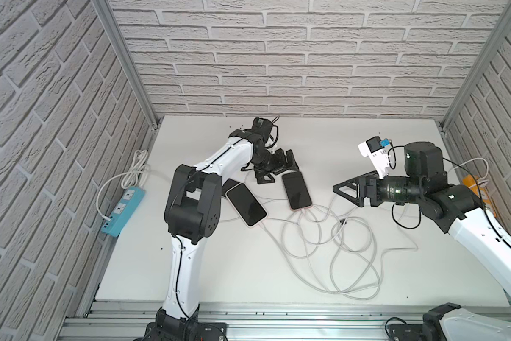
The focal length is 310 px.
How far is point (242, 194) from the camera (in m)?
0.997
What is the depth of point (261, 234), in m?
0.936
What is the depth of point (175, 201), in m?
0.588
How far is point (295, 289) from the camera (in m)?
0.839
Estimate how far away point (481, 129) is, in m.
1.054
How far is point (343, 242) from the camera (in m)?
0.910
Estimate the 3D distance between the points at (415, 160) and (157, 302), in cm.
60.6
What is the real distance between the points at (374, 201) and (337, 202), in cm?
36.3
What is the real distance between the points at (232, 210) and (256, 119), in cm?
30.6
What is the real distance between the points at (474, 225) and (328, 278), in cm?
45.8
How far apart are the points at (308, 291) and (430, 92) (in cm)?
83.4
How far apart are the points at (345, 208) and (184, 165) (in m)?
0.560
